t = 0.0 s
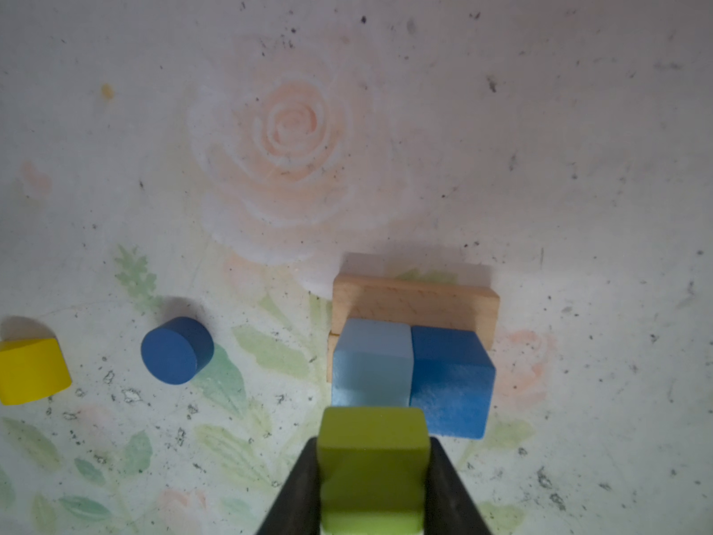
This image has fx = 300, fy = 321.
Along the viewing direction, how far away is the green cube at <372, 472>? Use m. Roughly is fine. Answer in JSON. {"value_m": 0.08}
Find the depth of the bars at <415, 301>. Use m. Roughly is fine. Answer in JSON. {"value_m": 0.13}
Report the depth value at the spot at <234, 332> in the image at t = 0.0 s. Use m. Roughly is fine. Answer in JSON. {"value_m": 0.16}
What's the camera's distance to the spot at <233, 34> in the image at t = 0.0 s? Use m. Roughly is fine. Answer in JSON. {"value_m": 0.14}
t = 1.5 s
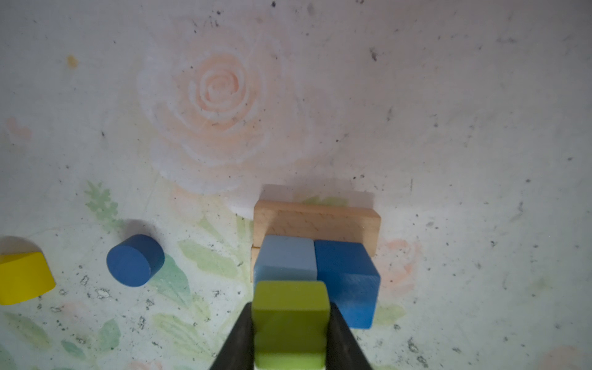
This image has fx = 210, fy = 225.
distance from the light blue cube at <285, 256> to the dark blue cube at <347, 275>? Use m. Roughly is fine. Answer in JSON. {"value_m": 0.03}
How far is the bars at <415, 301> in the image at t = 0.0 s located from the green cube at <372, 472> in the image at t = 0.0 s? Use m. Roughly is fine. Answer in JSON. {"value_m": 0.07}
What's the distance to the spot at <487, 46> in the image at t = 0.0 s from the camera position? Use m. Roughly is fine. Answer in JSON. {"value_m": 0.12}
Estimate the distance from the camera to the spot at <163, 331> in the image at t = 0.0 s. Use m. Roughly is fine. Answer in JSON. {"value_m": 0.15}
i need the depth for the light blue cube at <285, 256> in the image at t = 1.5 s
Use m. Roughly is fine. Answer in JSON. {"value_m": 0.11}
